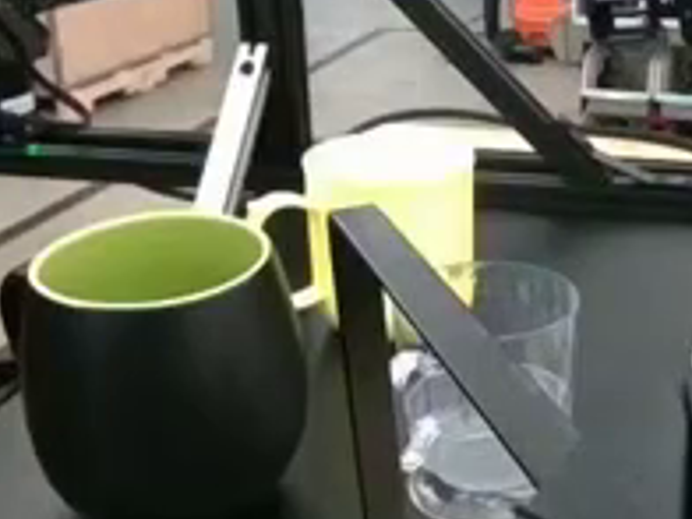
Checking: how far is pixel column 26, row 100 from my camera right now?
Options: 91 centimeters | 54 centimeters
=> 91 centimeters
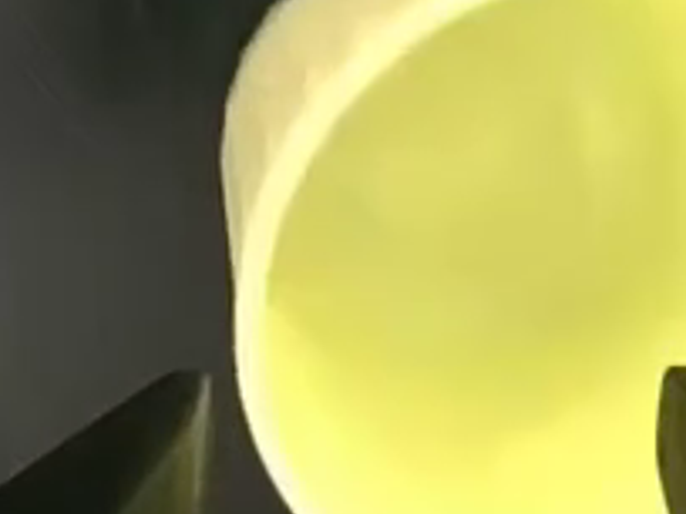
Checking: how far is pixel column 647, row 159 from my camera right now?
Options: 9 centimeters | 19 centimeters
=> 19 centimeters
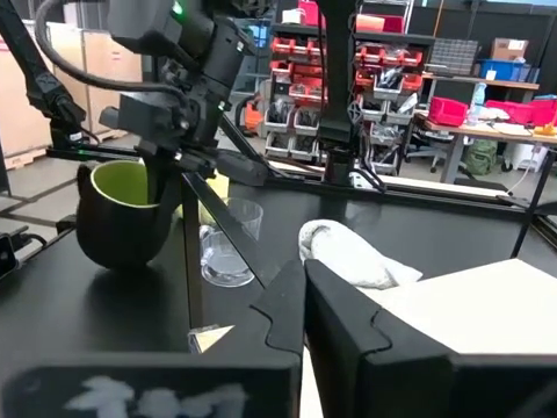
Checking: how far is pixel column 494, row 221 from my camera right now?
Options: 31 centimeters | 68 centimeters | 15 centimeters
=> 68 centimeters
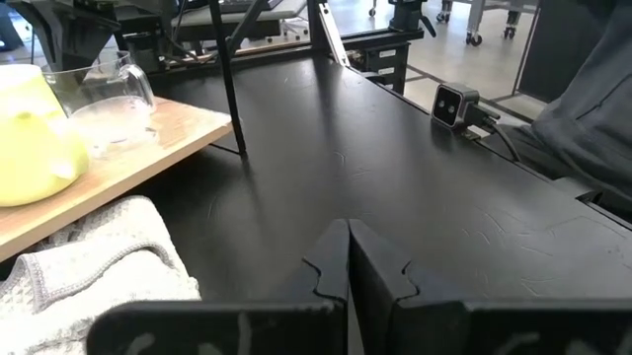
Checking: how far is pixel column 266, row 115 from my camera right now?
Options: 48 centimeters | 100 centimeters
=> 48 centimeters
